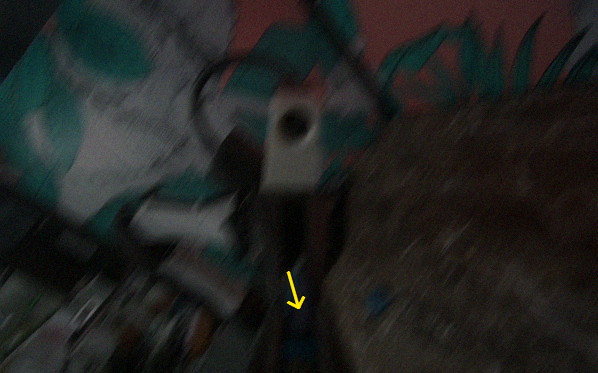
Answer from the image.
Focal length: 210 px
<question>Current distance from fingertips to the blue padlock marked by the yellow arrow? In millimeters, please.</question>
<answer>16 mm</answer>
